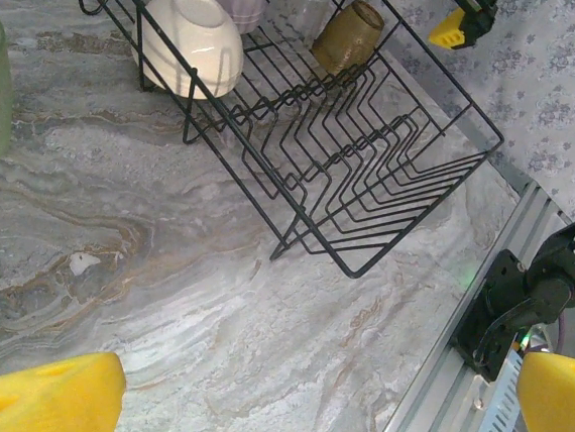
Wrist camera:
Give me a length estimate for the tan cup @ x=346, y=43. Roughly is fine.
Somewhere around 9 cm.
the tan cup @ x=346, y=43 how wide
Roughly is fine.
The tan cup @ x=346, y=43: about 7 cm.
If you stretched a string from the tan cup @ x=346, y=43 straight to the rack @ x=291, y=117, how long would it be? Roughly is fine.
Looks like 12 cm.
